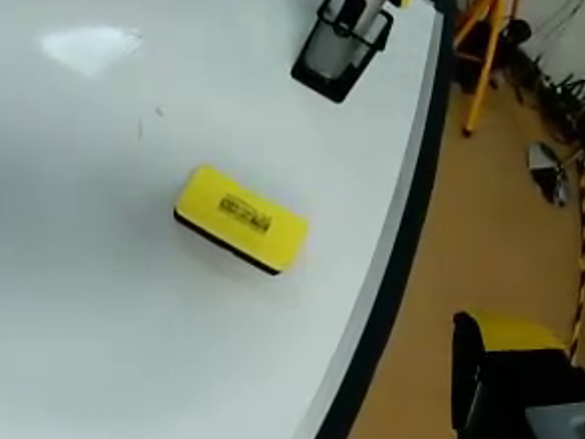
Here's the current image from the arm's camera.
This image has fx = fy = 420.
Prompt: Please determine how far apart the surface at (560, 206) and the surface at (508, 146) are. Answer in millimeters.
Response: ~454 mm

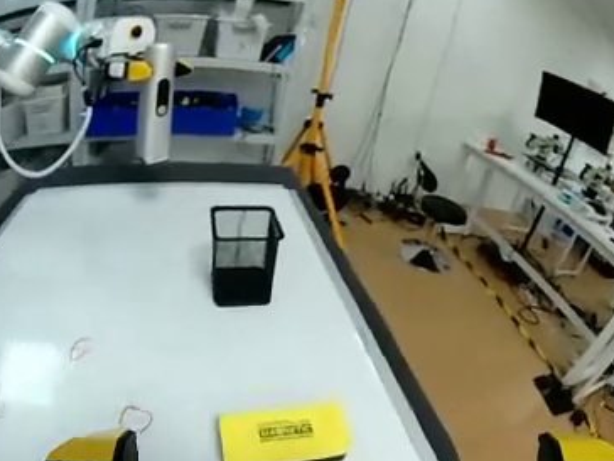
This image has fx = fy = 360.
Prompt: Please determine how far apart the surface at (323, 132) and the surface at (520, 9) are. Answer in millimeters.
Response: ~2159 mm

